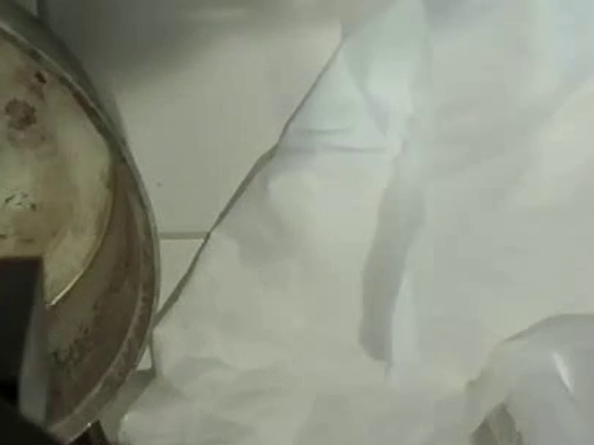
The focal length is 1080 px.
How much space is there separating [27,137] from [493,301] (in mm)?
163

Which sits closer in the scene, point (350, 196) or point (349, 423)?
point (350, 196)

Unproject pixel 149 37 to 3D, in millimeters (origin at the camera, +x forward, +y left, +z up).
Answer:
(321, 45, 56)

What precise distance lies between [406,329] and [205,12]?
12.8cm

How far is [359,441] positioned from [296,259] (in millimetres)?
77

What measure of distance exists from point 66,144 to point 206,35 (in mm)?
55

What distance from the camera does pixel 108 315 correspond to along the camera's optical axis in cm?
31.7

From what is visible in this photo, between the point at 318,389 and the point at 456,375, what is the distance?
47mm

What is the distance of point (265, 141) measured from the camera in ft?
1.124

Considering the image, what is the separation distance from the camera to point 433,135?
1.110 ft

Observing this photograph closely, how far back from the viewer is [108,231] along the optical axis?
341 mm

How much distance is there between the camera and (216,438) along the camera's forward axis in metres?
0.377

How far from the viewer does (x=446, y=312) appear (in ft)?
1.218

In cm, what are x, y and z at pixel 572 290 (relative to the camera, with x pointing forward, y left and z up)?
(38.0, -9.0, -2.2)

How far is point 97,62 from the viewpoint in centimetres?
32.2

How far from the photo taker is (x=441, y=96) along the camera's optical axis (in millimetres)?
332

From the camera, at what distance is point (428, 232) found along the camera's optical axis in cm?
35.6

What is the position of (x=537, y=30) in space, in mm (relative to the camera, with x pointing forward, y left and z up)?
(329, -70, 57)
